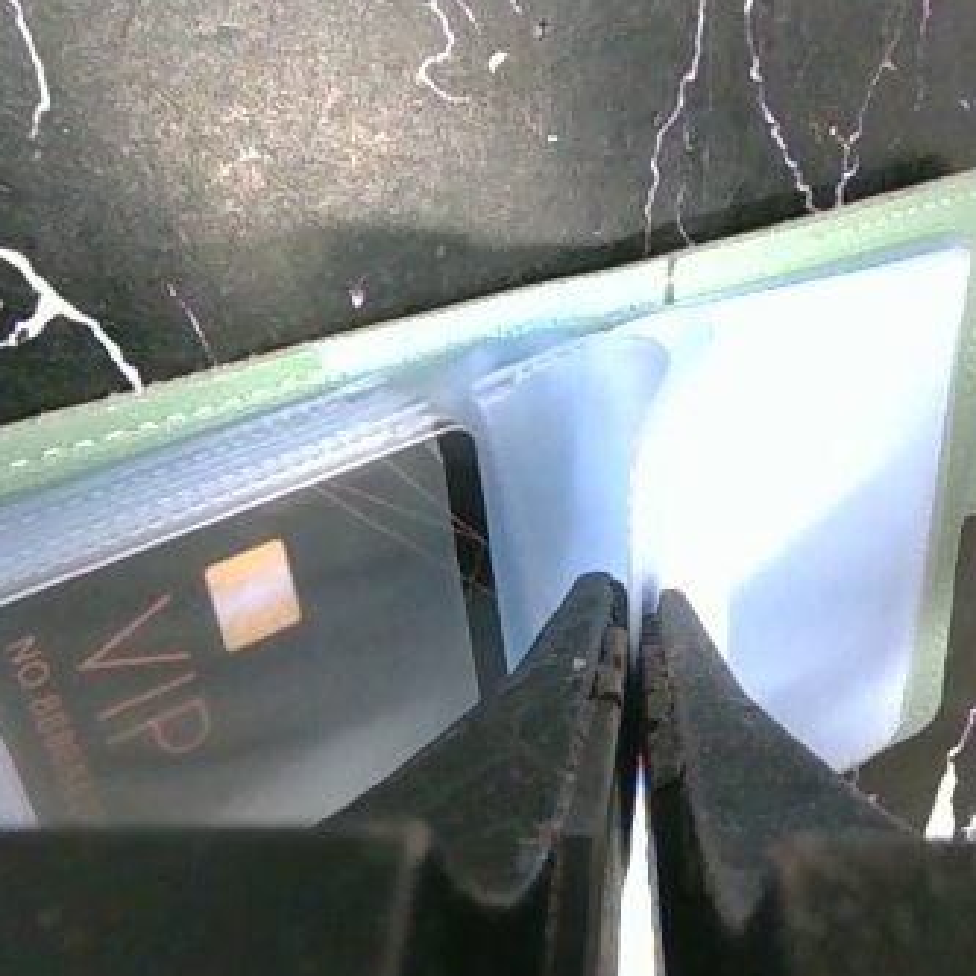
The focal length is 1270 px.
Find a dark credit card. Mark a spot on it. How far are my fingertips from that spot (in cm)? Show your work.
Where the fingertips would meet: at (631, 603), depth ≈ 14.9 cm
Dark credit card: at (230, 672), depth ≈ 13.5 cm
Forward = object depth - fingertip depth = 13.5 - 14.9 = -1.4 cm
Right of the fingertips ≈ -4.2 cm
Down from the fingertips ≈ 0.6 cm
Distance = √(forward² + right² + down²) = √((-1.4)² + (-4.2)² + 0.6²) = 4.5 cm
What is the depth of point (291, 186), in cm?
12.8
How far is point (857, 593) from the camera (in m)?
0.20
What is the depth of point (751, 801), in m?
0.08
